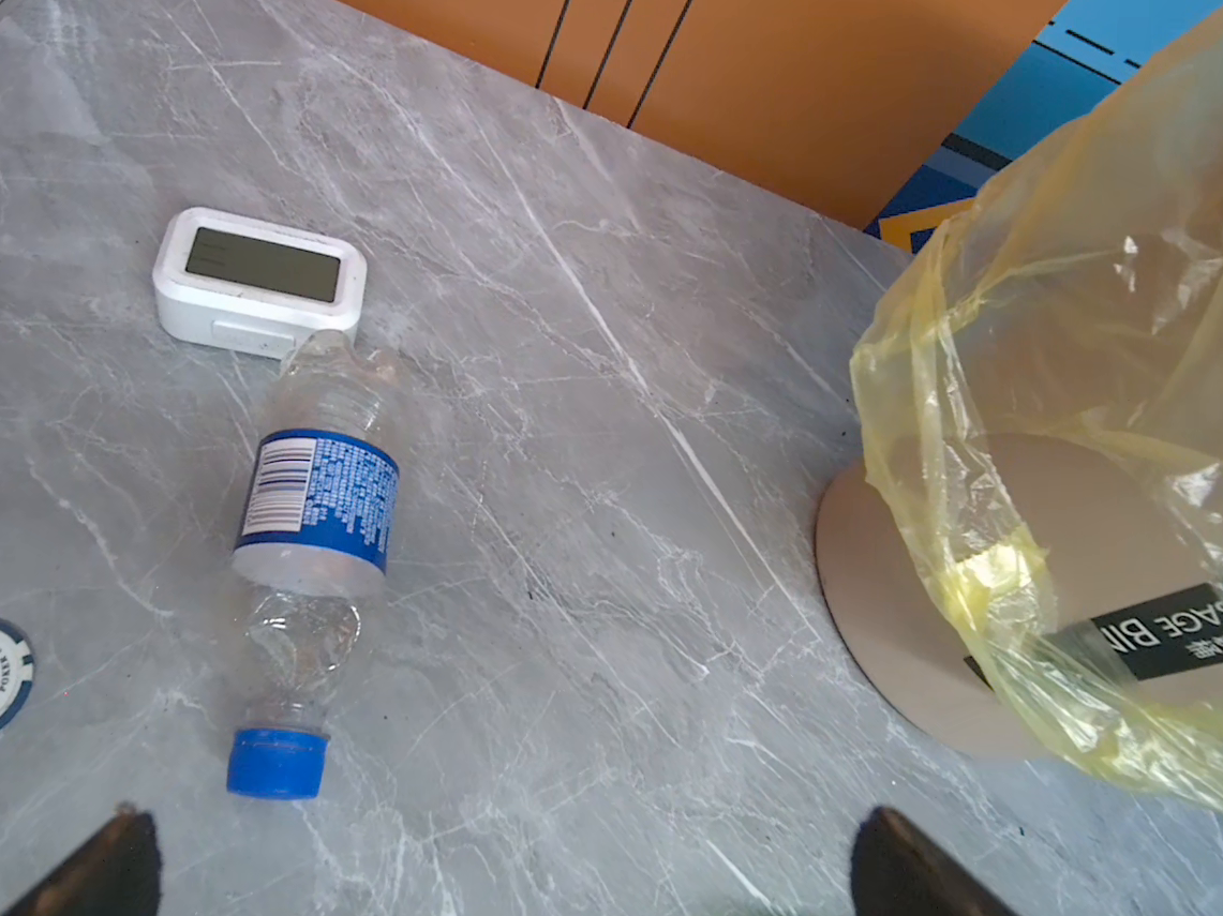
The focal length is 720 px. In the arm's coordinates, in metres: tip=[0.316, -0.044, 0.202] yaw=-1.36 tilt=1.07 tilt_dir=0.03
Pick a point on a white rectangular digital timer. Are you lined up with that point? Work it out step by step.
White rectangular digital timer: pixel (259, 283)
Where the gripper would land if lowered straight down: (330, 911)
Gap right in the picture ≈ -0.063 m
Gap up in the picture ≈ 0.224 m
Picture right, in the arm's axes = (cos(yaw), sin(yaw)) = (cos(-1.36), sin(-1.36)) = (0.209, -0.978)
Picture up, in the arm's axes = (-sin(yaw), cos(yaw)) = (0.978, 0.209)
Move = gap right × picture right + gap up × picture up = -0.063 × (0.209, -0.978) + 0.224 × (0.978, 0.209) = (0.206, 0.108) m
New position = tip + move = (0.316, -0.044) + (0.206, 0.108) = (0.522, 0.064) m
Length of the move = √(0.206² + 0.108²) = 0.233 m
Lined up (within 0.02 m)? 0.233 ≥ 0.02, so no
